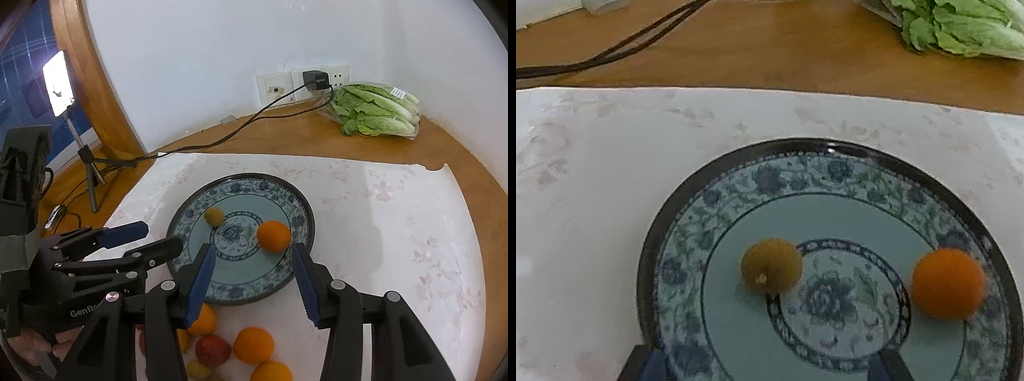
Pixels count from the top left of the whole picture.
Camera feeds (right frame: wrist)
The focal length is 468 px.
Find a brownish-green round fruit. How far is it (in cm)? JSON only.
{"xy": [772, 265], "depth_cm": 19.0}
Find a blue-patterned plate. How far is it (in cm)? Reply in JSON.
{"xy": [675, 205], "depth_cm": 20.8}
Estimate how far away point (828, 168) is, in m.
0.25
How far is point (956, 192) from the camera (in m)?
0.27
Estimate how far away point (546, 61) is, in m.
0.30
